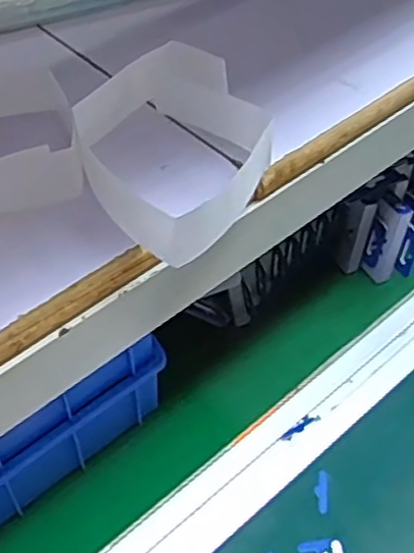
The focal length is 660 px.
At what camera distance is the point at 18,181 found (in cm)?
28.6

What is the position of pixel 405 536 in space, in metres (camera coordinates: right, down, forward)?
(0.115, 0.149, 0.442)

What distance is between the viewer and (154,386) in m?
0.475

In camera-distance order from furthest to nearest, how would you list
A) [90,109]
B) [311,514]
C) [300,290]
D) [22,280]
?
1. [300,290]
2. [311,514]
3. [90,109]
4. [22,280]

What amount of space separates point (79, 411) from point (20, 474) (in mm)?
49

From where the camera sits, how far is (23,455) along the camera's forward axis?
1.329ft

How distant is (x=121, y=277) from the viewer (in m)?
0.279

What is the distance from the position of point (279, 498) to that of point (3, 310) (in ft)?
0.850

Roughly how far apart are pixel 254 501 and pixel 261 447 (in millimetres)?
40

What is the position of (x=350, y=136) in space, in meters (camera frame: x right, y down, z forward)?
(0.072, -0.071, 0.335)

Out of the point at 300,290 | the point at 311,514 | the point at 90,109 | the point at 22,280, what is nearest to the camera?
the point at 22,280

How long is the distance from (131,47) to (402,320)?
1.009ft

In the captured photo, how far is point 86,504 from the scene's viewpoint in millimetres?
483

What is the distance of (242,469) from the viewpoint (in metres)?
0.472

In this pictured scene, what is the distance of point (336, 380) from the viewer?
513 millimetres

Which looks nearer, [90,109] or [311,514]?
[90,109]

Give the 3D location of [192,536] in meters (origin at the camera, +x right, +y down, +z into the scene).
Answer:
(-0.011, 0.155, 0.443)

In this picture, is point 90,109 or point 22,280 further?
point 90,109

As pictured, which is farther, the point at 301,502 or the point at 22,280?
the point at 301,502

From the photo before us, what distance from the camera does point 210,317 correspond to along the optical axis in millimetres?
509

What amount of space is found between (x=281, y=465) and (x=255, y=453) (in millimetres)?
19

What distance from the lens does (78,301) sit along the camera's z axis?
27.0 centimetres
